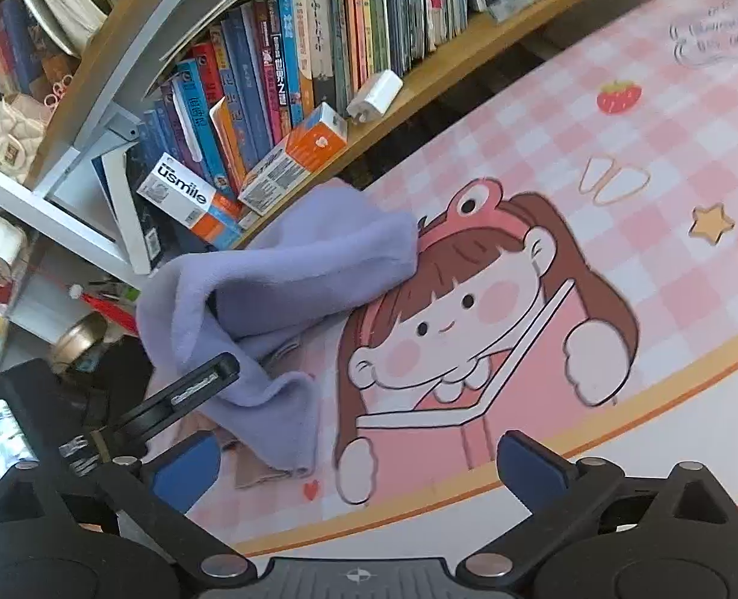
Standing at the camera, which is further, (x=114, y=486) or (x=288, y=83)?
(x=288, y=83)

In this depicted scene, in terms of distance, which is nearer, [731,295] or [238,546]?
[731,295]

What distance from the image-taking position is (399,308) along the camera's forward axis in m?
0.327

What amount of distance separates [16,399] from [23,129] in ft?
1.413

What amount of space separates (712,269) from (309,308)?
27.1cm

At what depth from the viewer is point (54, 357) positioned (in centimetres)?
68.9

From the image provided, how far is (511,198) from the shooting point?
11.84 inches

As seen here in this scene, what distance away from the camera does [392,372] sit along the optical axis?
0.970ft

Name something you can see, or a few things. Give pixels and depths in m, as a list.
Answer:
- printed cartoon girl (479, 337): 0.260 m

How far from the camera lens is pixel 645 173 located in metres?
0.225

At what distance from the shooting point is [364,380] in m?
0.312

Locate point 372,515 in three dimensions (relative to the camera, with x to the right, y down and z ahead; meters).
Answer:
(0.003, 0.126, 0.243)

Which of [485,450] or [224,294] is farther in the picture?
[224,294]

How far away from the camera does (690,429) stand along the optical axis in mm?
147

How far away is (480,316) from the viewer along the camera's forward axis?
0.877 ft

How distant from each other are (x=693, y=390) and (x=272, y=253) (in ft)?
0.835

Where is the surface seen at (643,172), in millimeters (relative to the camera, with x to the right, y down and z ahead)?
(164, -78, 227)

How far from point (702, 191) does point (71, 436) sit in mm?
350
